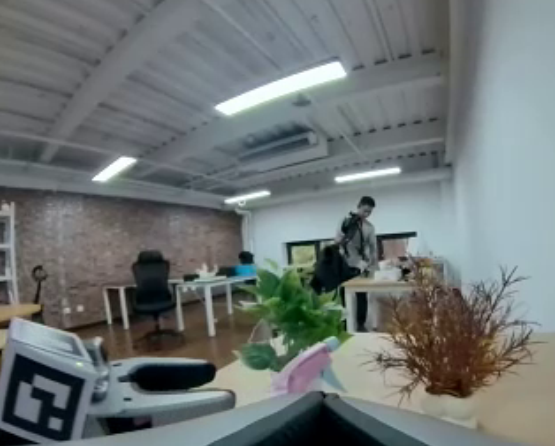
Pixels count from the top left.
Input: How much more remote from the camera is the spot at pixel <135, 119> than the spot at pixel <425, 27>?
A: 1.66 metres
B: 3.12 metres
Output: A
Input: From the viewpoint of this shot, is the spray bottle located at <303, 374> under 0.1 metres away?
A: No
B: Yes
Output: A
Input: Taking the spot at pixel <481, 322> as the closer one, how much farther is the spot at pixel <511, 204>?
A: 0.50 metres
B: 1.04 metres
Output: B
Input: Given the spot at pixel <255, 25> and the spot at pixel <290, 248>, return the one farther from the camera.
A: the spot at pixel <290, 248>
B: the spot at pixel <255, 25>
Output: A
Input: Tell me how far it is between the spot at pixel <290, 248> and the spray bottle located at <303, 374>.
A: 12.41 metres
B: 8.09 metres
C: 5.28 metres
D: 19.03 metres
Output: C
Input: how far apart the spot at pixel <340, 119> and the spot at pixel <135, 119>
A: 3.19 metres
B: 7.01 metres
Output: A
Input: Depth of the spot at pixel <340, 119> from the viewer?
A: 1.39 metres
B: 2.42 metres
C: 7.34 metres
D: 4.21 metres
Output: D
